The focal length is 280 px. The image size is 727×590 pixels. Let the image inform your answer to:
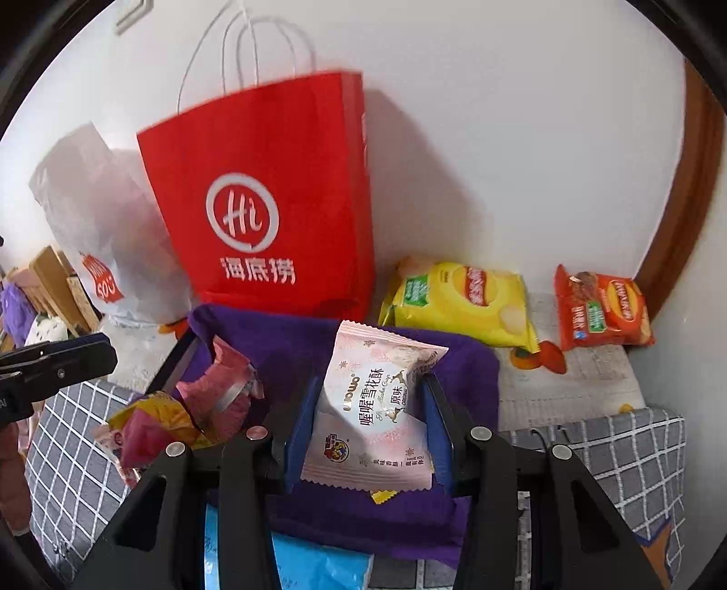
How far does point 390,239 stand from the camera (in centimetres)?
35.6

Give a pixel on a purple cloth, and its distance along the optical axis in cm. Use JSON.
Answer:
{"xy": [297, 344], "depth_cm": 30.2}

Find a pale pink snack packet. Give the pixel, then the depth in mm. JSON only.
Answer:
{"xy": [377, 408], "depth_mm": 100}

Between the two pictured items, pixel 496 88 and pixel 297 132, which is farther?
pixel 496 88

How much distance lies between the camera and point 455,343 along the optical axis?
27.1 centimetres

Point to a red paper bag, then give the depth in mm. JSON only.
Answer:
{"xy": [267, 213], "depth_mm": 231}

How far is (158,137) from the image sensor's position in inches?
6.82

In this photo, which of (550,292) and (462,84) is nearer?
(462,84)

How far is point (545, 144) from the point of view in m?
0.23

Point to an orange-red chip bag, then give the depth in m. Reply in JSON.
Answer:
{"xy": [600, 308], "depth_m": 0.284}

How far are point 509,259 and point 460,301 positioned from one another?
0.12 metres

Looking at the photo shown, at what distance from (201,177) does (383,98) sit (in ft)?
0.66

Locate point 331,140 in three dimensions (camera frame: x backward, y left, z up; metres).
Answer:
(-0.176, 0.027, 0.122)

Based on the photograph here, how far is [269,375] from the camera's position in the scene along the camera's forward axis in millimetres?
281

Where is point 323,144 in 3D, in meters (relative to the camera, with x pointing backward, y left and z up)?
(-0.179, 0.034, 0.121)

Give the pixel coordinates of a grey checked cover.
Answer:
(636, 458)

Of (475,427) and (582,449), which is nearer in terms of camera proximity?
(475,427)

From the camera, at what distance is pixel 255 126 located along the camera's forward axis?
0.565 ft

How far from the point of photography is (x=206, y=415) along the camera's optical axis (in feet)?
0.65

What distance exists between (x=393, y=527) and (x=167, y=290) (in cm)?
38.3

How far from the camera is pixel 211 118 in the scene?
166 millimetres

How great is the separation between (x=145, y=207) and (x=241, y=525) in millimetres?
394

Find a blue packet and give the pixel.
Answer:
(314, 567)
